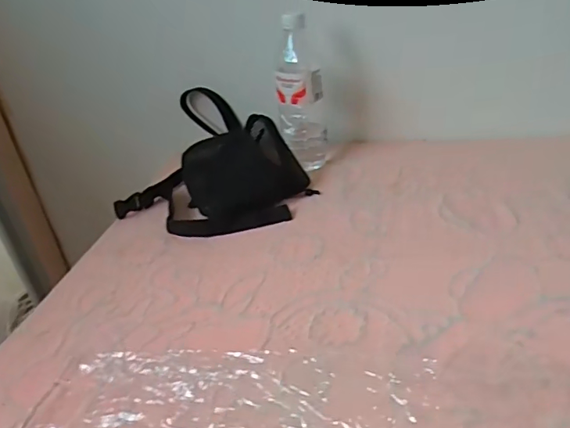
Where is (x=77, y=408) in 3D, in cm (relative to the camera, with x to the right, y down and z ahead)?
(-17.8, 16.6, 42.8)

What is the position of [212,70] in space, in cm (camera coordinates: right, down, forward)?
(-16.2, -31.9, 112.7)

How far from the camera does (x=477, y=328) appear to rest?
0.459 metres

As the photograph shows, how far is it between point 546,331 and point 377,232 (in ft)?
0.730

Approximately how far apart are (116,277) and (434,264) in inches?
14.35

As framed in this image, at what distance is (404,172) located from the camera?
738 mm

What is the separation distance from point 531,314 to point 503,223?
15.6cm

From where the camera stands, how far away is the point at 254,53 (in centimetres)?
113.5

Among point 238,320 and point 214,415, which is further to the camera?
point 238,320

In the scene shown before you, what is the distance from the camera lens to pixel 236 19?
1091 millimetres

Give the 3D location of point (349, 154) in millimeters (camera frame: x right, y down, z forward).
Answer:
(105, -96, 811)

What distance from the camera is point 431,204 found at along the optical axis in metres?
0.650

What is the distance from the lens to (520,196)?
64.5 centimetres

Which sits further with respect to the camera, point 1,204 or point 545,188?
point 1,204

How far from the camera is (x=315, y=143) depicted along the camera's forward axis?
0.763 meters

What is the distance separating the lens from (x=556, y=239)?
55.5cm

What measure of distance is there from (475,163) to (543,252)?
23.7 centimetres

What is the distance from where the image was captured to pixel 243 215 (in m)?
0.663

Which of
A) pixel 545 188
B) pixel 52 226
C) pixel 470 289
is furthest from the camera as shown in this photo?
pixel 52 226

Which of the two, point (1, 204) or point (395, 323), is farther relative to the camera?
point (1, 204)

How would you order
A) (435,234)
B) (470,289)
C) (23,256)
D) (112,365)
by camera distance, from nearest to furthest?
(112,365), (470,289), (435,234), (23,256)

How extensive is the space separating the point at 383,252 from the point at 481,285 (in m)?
0.115

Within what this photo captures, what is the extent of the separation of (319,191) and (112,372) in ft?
1.241
